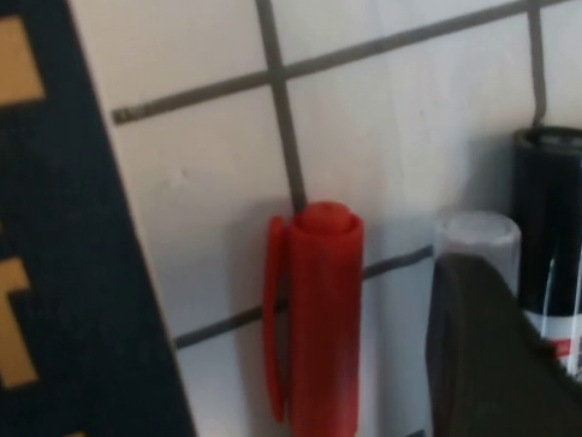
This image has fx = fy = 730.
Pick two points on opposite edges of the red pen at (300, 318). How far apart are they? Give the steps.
True size ~ 1.7 cm
Edges: (264, 318), (359, 320)
Apparent size = sqrt((359 - 264)**2 + (320 - 318)**2) = 95 px
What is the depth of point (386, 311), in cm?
14.0
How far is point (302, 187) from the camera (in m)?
0.126
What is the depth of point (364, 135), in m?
0.131
